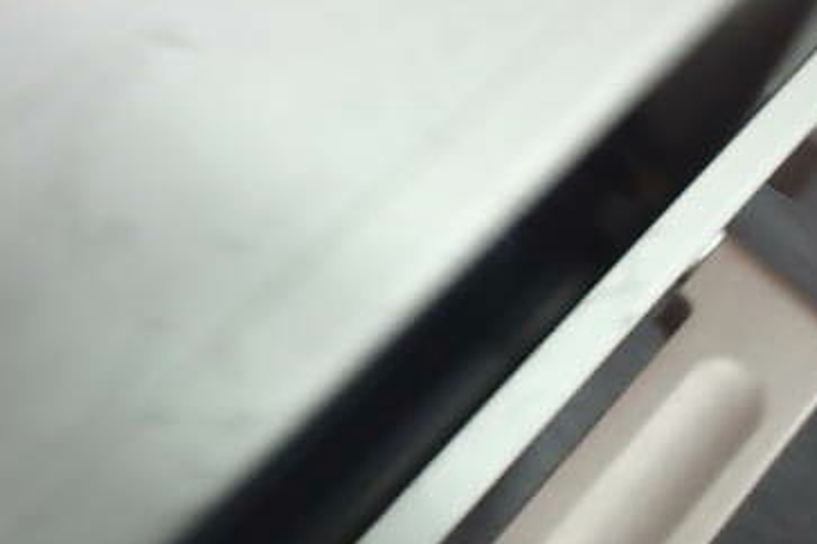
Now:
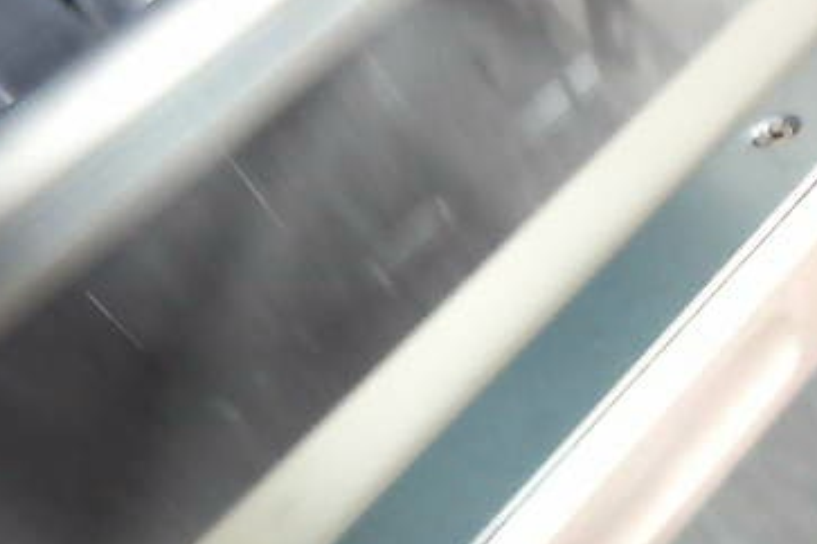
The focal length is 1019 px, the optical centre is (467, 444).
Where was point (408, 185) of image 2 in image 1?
hidden
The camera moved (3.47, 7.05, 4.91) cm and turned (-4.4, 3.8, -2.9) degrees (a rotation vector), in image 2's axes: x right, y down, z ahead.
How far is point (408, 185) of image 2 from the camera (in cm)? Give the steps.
Same point in image 1: hidden, so can't triangulate
Estimated depth ≈ 28.6 cm
